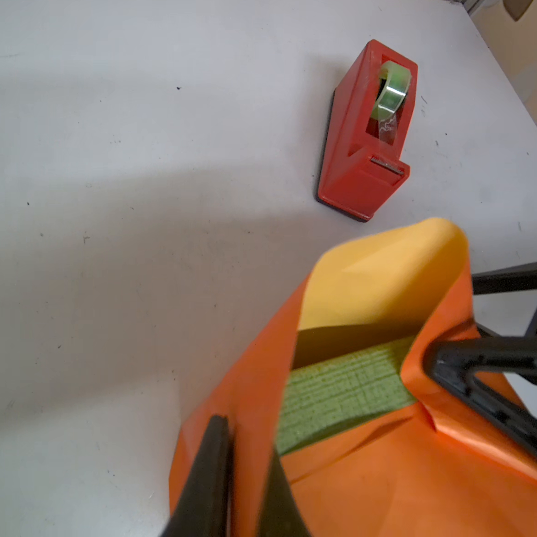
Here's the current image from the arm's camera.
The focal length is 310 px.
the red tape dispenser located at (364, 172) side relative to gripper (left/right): right
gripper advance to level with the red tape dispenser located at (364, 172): 8 inches
